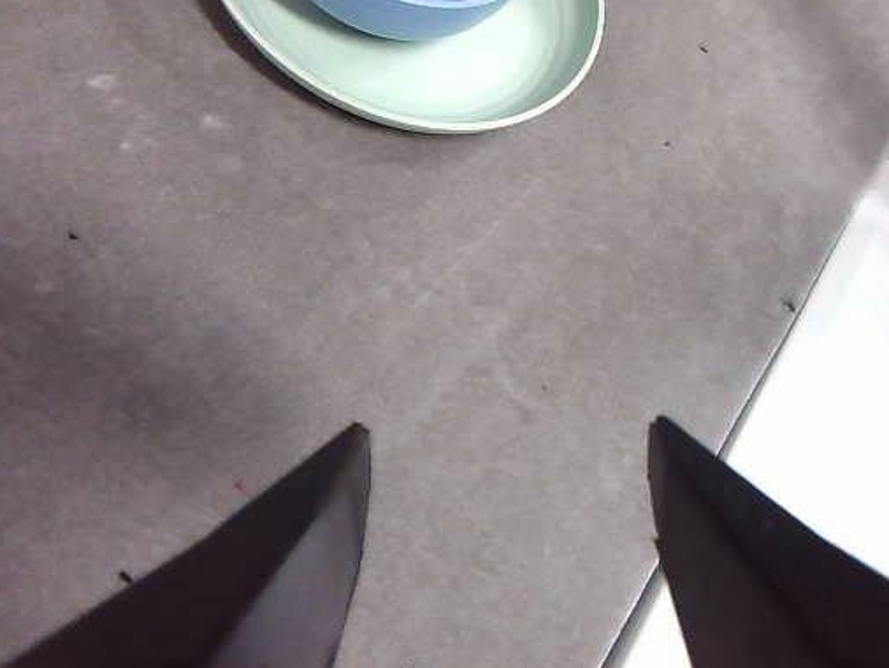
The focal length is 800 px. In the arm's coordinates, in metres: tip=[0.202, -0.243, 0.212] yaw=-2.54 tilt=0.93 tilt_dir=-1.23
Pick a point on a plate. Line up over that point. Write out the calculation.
Plate: pixel (499, 60)
Spot straight below the gripper: (340, 600)
Gap right in the picture ≈ 0.053 m
Gap up in the picture ≈ 0.254 m
Picture right, in the arm's axes = (cos(yaw), sin(yaw)) = (cos(-2.54), sin(-2.54)) = (-0.824, -0.566)
Picture up, in the arm's axes = (-sin(yaw), cos(yaw)) = (0.566, -0.824)
Move = gap right * picture right + gap up * picture up = 0.053 * (-0.824, -0.566) + 0.254 * (0.566, -0.824) = (0.100, -0.239) m
Target = tip + move = (0.202, -0.243) + (0.100, -0.239) = (0.302, -0.482) m
Length of the move = sqrt(0.100^2 + (-0.239)^2) = 0.259 m
Lined up already (within 0.02 m)? 0.259 >= 0.02, so no
